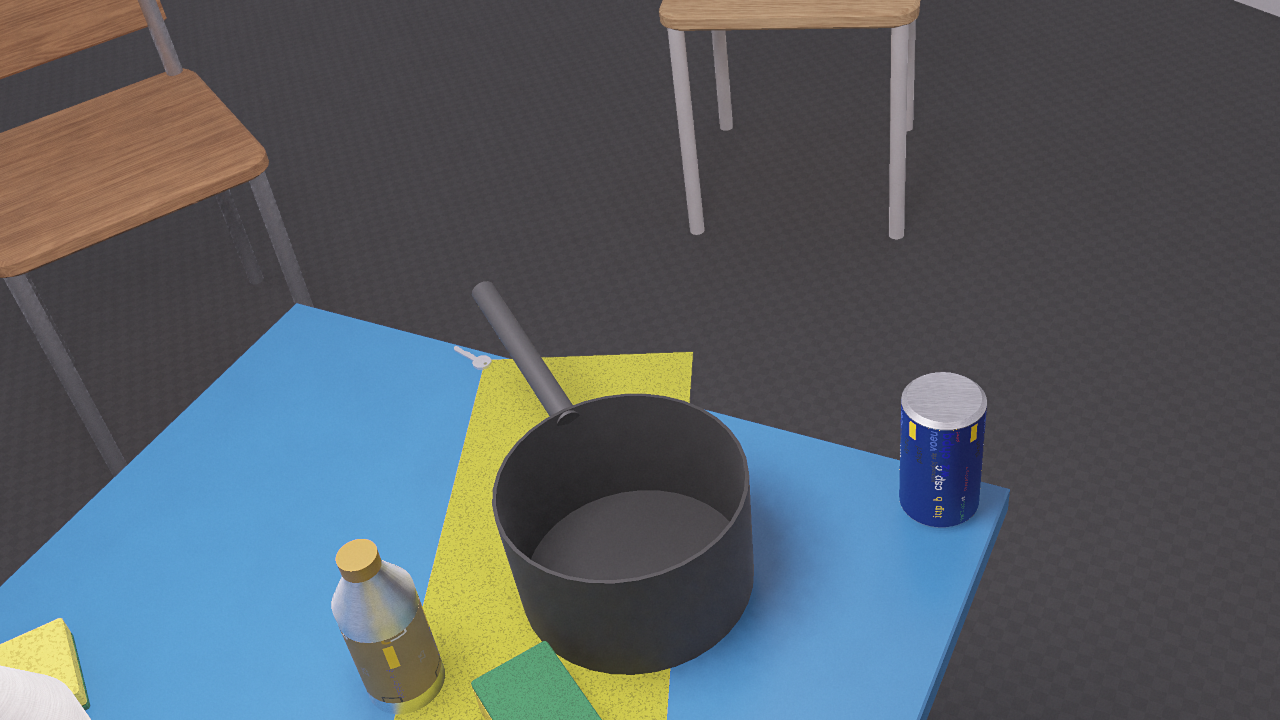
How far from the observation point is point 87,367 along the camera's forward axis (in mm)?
2395

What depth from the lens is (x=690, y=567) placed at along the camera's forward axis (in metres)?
0.93

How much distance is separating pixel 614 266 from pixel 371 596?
1566mm

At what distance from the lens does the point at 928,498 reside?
1046 millimetres

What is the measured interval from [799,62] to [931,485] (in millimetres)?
2071

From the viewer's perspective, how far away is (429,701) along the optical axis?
99.7cm

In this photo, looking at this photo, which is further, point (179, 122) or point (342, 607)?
point (179, 122)

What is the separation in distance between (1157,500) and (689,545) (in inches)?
41.38

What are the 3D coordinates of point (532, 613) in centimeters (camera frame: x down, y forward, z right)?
(19.9, 100.6, -8.4)

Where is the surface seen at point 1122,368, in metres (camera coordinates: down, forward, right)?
(0.014, 2.071, 0.778)

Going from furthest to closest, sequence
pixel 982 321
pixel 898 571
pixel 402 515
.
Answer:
pixel 982 321, pixel 402 515, pixel 898 571

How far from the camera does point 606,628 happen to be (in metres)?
0.96

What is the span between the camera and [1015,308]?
2.21 meters

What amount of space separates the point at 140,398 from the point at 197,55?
137.5 centimetres

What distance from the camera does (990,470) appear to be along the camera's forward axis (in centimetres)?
193.9

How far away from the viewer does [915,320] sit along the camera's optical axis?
2.22m

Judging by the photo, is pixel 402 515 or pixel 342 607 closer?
pixel 342 607

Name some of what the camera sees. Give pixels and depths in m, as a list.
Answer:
- can (941, 449): 1.005 m
- bottle (386, 630): 0.929 m
